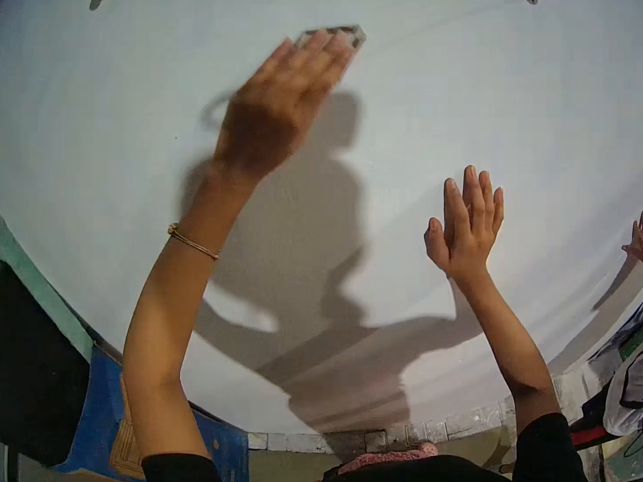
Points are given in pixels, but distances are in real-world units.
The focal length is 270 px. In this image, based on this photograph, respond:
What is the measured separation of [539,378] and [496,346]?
95 millimetres

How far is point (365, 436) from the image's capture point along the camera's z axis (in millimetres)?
1113

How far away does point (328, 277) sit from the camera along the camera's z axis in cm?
37.6

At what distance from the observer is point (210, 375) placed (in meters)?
1.065

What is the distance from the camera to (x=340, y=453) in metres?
1.104

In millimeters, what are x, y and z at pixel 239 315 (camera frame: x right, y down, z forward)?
(-140, 126, 434)

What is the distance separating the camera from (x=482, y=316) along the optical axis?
320 millimetres

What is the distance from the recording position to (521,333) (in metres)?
0.290

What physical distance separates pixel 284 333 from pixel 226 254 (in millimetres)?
216

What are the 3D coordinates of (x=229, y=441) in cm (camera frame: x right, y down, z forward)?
(-43.9, 92.3, 94.5)

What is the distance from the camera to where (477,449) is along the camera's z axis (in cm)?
90.2

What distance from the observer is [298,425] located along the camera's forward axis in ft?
3.747

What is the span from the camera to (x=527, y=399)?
25.5cm

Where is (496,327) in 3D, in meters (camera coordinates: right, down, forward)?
(0.241, 0.120, 0.304)

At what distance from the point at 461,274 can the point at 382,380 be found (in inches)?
19.48
